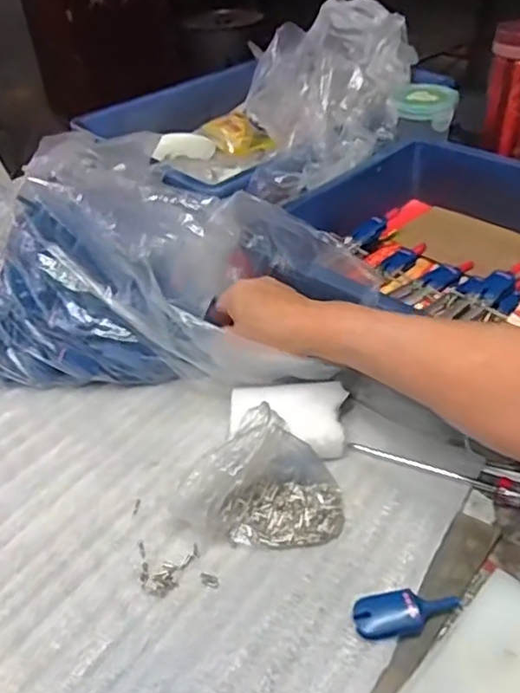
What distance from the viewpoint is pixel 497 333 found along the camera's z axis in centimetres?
32.8

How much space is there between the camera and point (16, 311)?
489 mm

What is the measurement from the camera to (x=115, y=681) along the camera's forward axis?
1.060 ft

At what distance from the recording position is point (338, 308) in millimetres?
411

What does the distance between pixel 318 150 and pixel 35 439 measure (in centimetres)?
40.8

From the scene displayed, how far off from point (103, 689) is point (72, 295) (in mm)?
276

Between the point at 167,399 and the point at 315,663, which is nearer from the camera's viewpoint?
the point at 315,663

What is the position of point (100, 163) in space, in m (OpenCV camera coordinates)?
(-0.154, -0.177, 0.587)

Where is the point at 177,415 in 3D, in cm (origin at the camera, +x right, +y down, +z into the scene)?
(-6.5, 5.4, 47.4)

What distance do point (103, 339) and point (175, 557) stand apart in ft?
0.59

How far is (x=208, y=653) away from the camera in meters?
0.33

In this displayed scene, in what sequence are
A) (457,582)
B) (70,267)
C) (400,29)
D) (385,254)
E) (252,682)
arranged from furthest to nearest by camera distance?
(400,29), (385,254), (70,267), (457,582), (252,682)

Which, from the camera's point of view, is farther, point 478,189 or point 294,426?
point 478,189

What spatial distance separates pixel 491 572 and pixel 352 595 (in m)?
0.09

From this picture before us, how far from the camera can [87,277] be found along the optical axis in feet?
1.54

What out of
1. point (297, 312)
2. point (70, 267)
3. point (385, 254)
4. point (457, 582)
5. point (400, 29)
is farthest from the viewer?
point (400, 29)

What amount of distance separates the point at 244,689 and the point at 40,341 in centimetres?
29.8

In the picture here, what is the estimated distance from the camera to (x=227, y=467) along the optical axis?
369 mm

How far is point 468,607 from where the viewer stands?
1.120 ft

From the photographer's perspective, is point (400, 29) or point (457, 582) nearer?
point (457, 582)

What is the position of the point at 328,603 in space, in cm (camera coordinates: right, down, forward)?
(3.9, 14.8, 34.9)

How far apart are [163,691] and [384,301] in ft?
0.95

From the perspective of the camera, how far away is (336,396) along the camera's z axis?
0.45 metres
